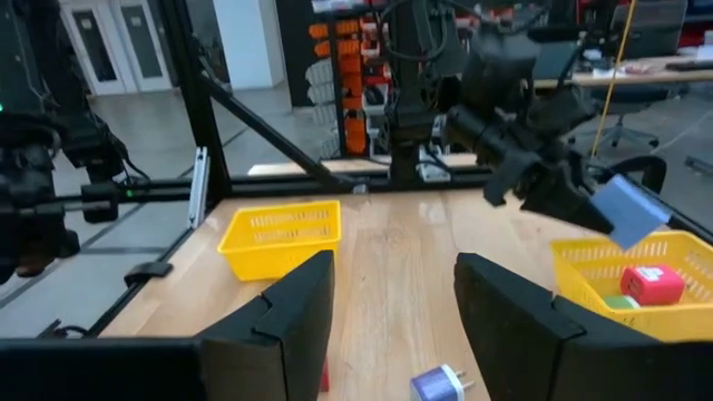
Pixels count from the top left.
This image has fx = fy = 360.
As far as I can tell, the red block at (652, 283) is 35.8 cm from the camera.
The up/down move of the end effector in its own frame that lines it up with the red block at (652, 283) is 14.6 cm down.
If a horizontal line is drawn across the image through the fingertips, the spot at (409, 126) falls above it.
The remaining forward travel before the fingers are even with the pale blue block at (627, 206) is 20.6 cm.
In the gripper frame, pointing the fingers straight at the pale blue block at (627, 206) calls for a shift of 23.3 cm to the right and 6.1 cm down.
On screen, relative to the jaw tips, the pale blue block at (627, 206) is higher.
